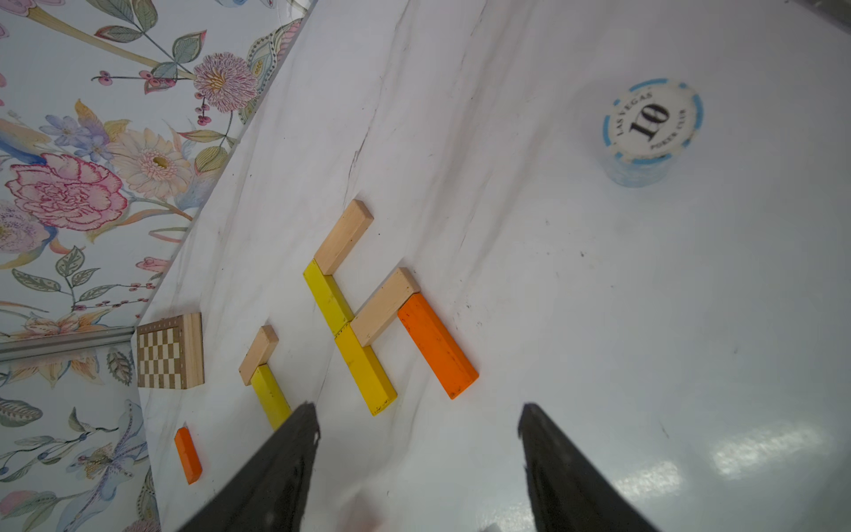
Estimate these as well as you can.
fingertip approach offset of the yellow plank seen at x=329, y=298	9 inches
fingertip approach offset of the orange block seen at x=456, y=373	5 inches
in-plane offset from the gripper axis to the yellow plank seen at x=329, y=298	4 inches left, 4 inches down
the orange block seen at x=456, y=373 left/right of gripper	right
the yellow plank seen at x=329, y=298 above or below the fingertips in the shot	above
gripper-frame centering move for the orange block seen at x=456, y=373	1 inch right / 4 inches down
